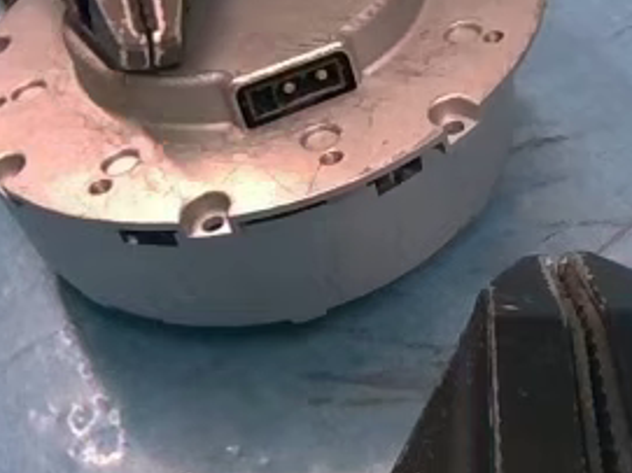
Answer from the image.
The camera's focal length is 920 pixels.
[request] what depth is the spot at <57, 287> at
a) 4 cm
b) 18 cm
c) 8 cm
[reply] b
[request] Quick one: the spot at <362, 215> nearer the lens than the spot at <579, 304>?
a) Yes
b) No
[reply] b
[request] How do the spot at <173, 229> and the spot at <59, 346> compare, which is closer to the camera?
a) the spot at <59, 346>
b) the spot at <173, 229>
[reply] b
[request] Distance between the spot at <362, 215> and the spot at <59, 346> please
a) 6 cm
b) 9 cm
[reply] a
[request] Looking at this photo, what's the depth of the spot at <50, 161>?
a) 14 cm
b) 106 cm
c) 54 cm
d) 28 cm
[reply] a
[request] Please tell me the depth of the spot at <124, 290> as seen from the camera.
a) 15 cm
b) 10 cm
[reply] a
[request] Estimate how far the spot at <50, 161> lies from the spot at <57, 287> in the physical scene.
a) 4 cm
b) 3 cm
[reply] a
